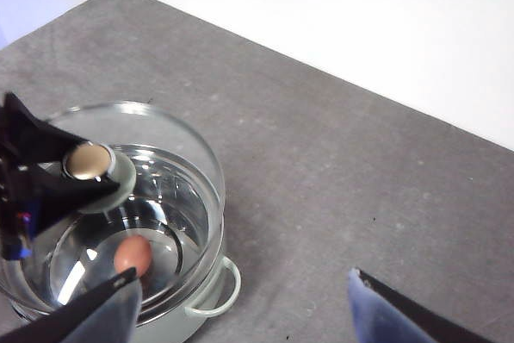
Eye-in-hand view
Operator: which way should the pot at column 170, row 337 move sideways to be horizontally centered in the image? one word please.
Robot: Right
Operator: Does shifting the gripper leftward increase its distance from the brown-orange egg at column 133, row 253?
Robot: No
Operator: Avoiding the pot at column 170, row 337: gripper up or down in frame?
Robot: Up
